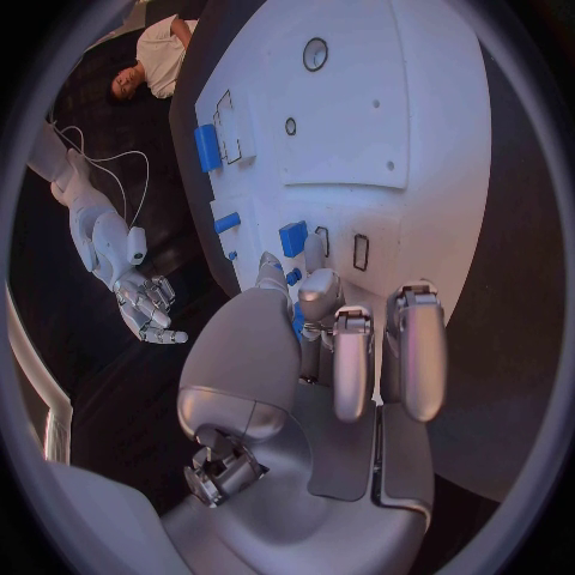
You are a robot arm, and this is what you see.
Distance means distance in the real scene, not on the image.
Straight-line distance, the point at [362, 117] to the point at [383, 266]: 8.5 cm.
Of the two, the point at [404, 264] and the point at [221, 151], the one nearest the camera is the point at [404, 264].
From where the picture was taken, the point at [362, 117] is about 7.4 cm away.
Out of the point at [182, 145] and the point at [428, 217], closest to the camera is the point at [428, 217].
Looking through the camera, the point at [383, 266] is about 11.2 cm away.
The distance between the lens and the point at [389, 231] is 9.8 cm.
